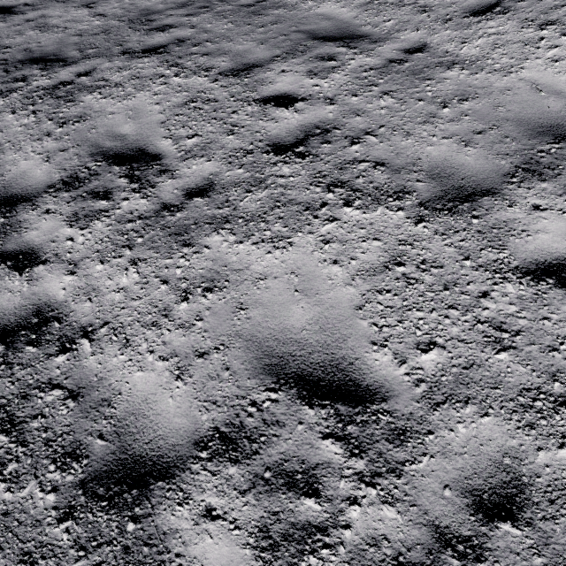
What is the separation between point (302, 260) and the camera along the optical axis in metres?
3.00

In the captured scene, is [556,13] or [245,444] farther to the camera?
[556,13]

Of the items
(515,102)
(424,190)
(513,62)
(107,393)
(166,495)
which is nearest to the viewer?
(166,495)

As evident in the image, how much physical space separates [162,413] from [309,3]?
25.9 feet

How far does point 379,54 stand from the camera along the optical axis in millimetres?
4551

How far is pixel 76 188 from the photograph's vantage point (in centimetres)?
397

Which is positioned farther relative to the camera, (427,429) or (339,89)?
(339,89)

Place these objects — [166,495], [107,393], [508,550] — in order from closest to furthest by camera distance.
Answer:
1. [508,550]
2. [166,495]
3. [107,393]

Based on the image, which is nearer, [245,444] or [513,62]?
[245,444]

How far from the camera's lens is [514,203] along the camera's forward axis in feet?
9.69

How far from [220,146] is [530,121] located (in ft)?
12.9

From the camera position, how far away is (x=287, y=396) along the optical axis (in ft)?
8.10

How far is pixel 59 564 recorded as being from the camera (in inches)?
83.7

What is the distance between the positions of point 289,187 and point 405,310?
197cm

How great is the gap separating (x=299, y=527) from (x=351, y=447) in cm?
67

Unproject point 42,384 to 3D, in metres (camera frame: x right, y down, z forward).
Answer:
(-2.35, 0.99, 2.77)

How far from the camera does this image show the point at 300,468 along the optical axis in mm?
2238

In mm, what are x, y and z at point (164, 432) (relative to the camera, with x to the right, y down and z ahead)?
(-1035, 1306, 2480)

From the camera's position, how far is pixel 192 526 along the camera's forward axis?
7.13ft

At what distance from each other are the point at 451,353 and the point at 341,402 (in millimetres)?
1039

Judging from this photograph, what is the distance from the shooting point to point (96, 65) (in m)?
5.41

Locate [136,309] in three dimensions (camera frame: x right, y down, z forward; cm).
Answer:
(-156, 28, 302)

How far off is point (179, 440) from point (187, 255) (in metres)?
1.86
